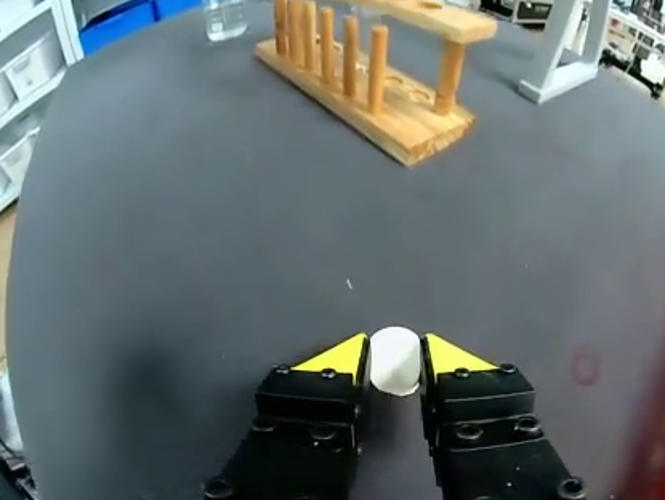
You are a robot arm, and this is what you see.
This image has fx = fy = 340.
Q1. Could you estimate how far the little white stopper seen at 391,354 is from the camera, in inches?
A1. About 4.2 in.

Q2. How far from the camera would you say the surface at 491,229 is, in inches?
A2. Somewhere near 6.6 in.

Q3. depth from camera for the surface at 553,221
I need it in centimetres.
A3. The surface at 553,221 sits about 16.7 cm away.

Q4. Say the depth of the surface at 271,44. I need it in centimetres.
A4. I'd say 31.2 cm.

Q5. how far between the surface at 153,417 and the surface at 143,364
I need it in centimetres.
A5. Straight line: 2.7 cm.

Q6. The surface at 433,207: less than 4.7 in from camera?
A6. no

